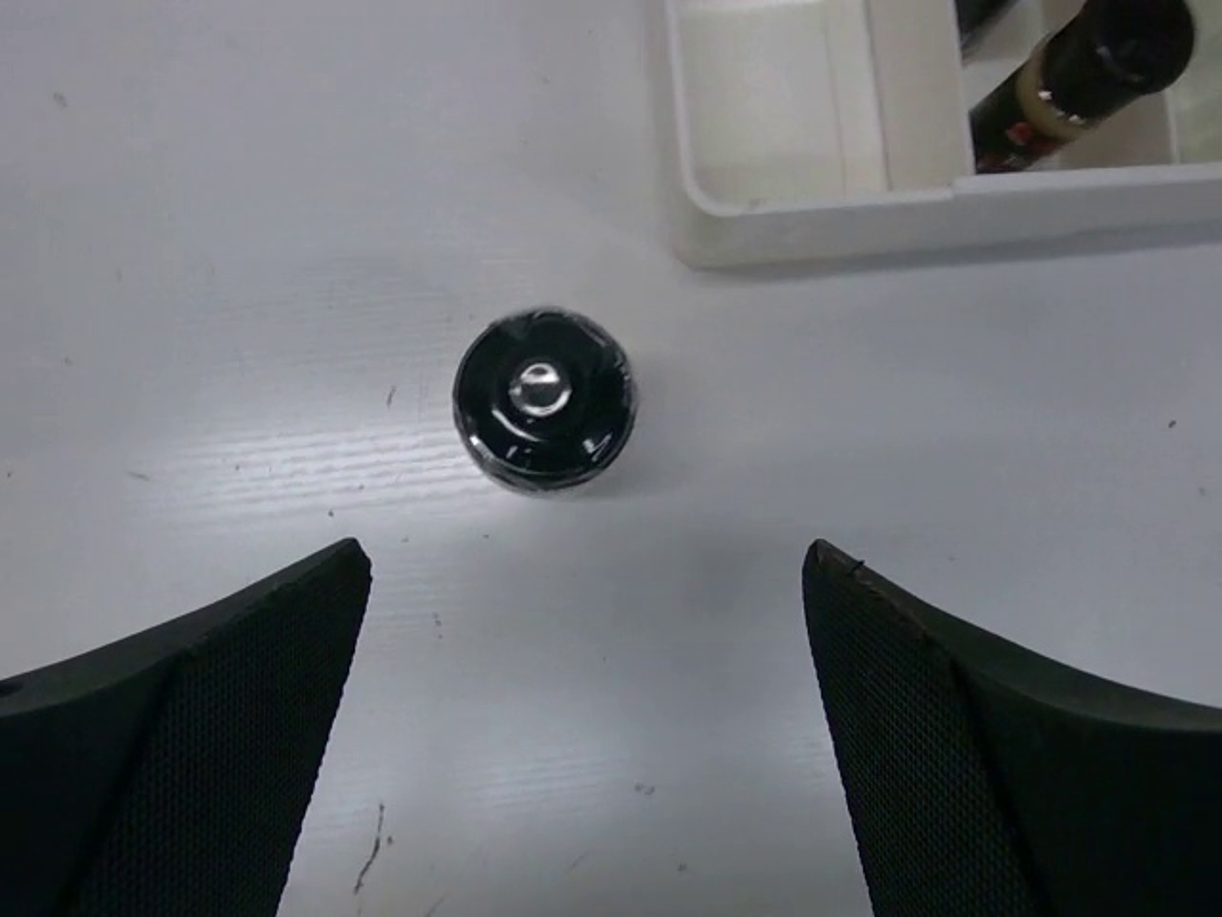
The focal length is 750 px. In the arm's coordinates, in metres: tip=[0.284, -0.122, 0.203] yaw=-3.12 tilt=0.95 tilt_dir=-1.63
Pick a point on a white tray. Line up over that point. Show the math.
White tray: at (821, 144)
Going straight down, the gripper lands at: (555, 529)
Error right in the picture ≈ 0.124 m
Error up in the picture ≈ 0.180 m
Picture right, in the arm's axes = (cos(yaw), sin(yaw)) = (cos(-3.12), sin(-3.12)) = (-1.000, -0.022)
Picture up, in the arm's axes = (-sin(yaw), cos(yaw)) = (0.022, -1.000)
Move = error right · picture right + error up · picture up = 0.124 · (-1.000, -0.022) + 0.180 · (0.022, -1.000) = (-0.120, -0.183) m
New position = tip + move = (0.284, -0.122) + (-0.120, -0.183) = (0.164, -0.305) m
Distance to move = √((-0.120)² + (-0.183)²) = 0.219 m
Lined up to begin with (within 0.02 m)? 0.219 ≥ 0.02, so no
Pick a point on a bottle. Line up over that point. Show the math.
Bottle: at (1121, 48)
Going straight down, the gripper lands at: (555, 529)
Error right in the picture ≈ 0.182 m
Error up in the picture ≈ 0.160 m
Picture right, in the arm's axes = (cos(yaw), sin(yaw)) = (cos(-3.12), sin(-3.12)) = (-1.000, -0.022)
Picture up, in the arm's axes = (-sin(yaw), cos(yaw)) = (0.022, -1.000)
Move = error right · picture right + error up · picture up = 0.182 · (-1.000, -0.022) + 0.160 · (0.022, -1.000) = (-0.178, -0.164) m
New position = tip + move = (0.284, -0.122) + (-0.178, -0.164) = (0.106, -0.286) m
Distance to move = √((-0.178)² + (-0.164)²) = 0.242 m
Lined up to begin with (within 0.02 m)? 0.242 ≥ 0.02, so no
